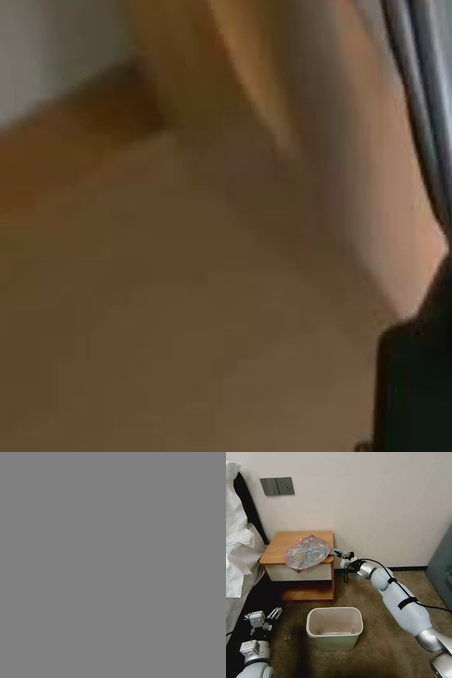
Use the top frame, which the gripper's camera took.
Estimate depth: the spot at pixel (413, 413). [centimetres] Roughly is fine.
Close to 11 centimetres.
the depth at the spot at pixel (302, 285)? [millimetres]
Somewhere near 159 millimetres.
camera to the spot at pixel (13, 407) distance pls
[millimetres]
Maybe 183 millimetres.
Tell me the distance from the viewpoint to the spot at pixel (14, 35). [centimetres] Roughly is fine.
It's roughly 13 centimetres from the lens.
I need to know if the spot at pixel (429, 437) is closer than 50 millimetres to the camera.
No
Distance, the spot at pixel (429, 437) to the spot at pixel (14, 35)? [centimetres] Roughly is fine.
Estimated: 8 centimetres.
